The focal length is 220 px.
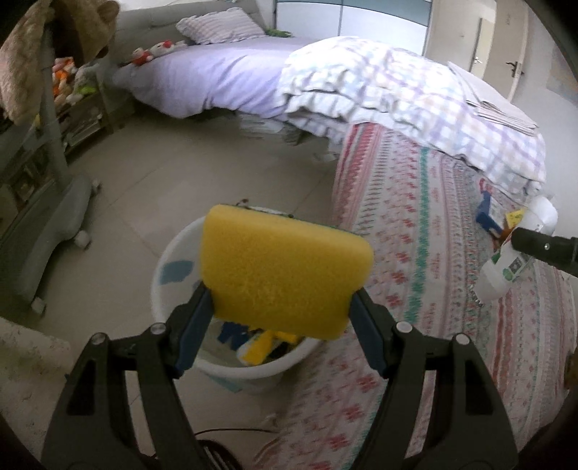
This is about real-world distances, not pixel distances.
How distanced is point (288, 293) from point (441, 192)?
0.34 metres

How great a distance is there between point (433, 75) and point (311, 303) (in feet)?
1.81

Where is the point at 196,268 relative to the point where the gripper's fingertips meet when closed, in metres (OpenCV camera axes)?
(-0.111, 0.018, 0.145)

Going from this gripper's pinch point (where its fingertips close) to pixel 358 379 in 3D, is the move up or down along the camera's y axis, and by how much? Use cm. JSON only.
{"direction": "down", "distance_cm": 8.8}

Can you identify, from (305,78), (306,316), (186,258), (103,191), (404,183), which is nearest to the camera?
(306,316)

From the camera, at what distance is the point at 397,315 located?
0.18m

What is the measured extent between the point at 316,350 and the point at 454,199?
1.064ft

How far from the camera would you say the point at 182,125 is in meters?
1.00

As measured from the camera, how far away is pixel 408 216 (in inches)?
10.06

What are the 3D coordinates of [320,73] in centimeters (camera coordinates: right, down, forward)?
(8.1, -31.6, 37.3)

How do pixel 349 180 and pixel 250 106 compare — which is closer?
pixel 349 180

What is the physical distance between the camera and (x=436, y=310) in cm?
17.8

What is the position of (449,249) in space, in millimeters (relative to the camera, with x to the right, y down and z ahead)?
(218, 28, 226)

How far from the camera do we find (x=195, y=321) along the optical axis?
3.22 inches

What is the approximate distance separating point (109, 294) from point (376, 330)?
65.7 cm

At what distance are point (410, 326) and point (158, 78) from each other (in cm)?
113.6

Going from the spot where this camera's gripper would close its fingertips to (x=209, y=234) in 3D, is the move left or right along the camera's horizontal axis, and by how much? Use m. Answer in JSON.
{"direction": "left", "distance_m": 0.032}

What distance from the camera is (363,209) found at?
257 millimetres

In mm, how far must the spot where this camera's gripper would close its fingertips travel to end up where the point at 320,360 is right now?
92

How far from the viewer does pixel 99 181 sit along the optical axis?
2.430 feet

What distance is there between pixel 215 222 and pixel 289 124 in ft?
2.75

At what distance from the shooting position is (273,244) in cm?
9.7

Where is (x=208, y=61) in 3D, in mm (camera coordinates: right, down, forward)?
(-249, -577, 587)

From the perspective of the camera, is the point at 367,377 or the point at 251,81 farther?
the point at 251,81

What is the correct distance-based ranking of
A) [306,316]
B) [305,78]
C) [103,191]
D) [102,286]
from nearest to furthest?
[306,316] → [305,78] → [102,286] → [103,191]

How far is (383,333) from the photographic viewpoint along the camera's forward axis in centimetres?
6.9

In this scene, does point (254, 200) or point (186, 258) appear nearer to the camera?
point (186, 258)
